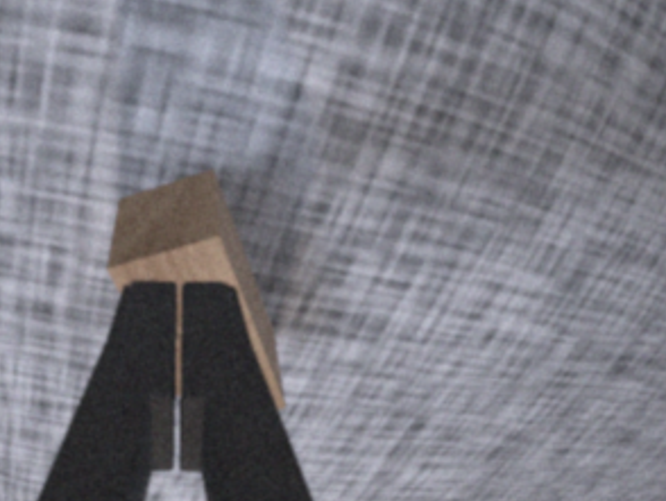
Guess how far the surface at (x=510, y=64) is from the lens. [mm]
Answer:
188 mm.
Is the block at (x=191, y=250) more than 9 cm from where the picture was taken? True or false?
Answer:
True.
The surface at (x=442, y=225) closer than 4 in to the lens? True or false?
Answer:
False.
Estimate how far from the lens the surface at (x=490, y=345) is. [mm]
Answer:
270 mm.
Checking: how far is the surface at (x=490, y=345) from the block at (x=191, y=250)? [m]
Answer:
0.167 m.
